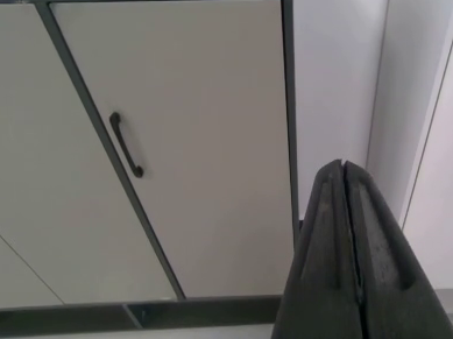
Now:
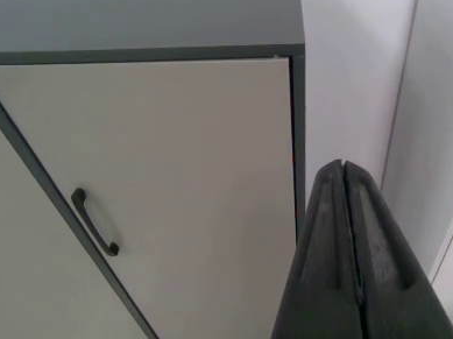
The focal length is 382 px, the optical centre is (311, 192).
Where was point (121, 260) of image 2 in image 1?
[144, 182]
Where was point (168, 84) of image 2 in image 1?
[189, 21]
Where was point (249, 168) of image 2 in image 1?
[251, 96]
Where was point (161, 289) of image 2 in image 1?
[176, 216]
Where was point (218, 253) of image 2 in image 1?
[225, 179]
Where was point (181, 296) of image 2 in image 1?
[193, 223]
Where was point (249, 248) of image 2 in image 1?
[251, 174]
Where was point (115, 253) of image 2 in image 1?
[140, 175]
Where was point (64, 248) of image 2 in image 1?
[99, 172]
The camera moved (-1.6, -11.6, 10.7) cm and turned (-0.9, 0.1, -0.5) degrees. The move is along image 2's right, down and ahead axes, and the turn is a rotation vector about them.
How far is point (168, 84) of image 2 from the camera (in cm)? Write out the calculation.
Same point in image 1: (189, 21)
Lens distortion: small
Without the rotation = (189, 21) rotated by (0.9, -0.1, 0.5) degrees = (189, 13)
Shift in y = 13 − 84 = -71 px
Pixels from centre = 13 − 192 = -179 px
Depth = (focal length × move down − pixels from centre × move ahead) ÷ shift = (382 × (-11.6) − (-179) × 10.7) ÷ (-71) = (-4431.2 − (-1915.3)) ÷ (-71) = -2515.9 ÷ (-71) = 35.4 cm
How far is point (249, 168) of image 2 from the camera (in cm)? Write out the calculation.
Same point in image 1: (251, 96)
Lens distortion: small
Without the rotation = (251, 96) rotated by (0.9, -0.1, 0.5) degrees = (251, 89)
Shift in y = 89 − 168 = -79 px
Pixels from centre = 89 − 192 = -103 px
Depth = (focal length × move down − pixels from centre × move ahead) ÷ shift = (382 × (-11.6) − (-103) × 10.7) ÷ (-79) = (-4431.2 − (-1102.1)) ÷ (-79) = -3329.1 ÷ (-79) = 42.1 cm
